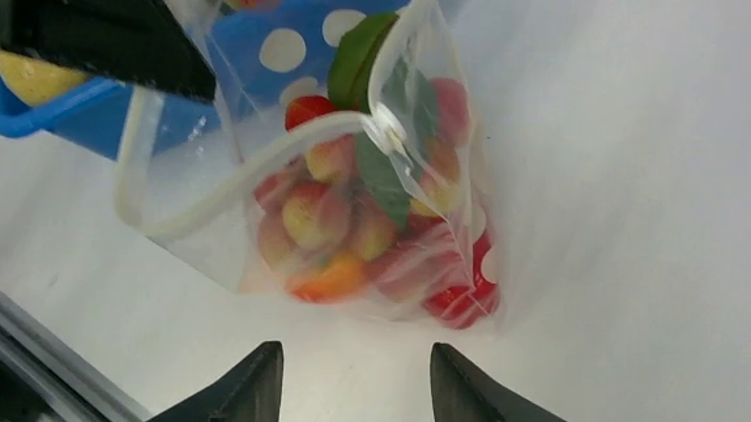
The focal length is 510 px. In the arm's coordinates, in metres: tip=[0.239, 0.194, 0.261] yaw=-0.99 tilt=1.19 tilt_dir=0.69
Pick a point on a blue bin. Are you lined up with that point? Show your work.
Blue bin: at (89, 115)
Where the gripper would land, going straight down: (450, 412)
Error right in the image ~ -0.264 m
Error up in the image ~ 0.234 m
Image right, in the arm's axes = (cos(yaw), sin(yaw)) = (cos(-0.99), sin(-0.99)) = (0.549, -0.836)
Image up, in the arm's axes = (-sin(yaw), cos(yaw)) = (0.836, 0.549)
Move = error right * image right + error up * image up = -0.264 * (0.549, -0.836) + 0.234 * (0.836, 0.549) = (0.051, 0.349) m
Goal = tip + move = (0.239, 0.194) + (0.051, 0.349) = (0.290, 0.543) m
Distance to move = sqrt(0.051**2 + 0.349**2) = 0.353 m
Lined up (within 0.02 m)? 0.353 >= 0.02, so no
